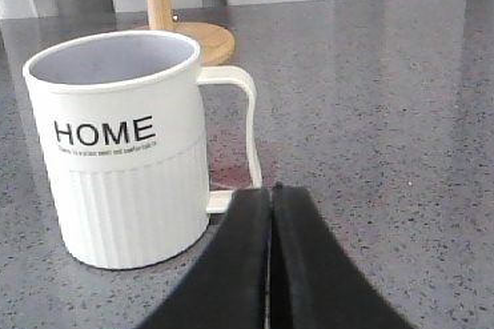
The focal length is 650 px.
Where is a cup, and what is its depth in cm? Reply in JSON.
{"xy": [116, 96], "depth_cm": 28.4}
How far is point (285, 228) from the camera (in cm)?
9.5
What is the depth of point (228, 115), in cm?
48.3
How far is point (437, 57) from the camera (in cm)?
56.7
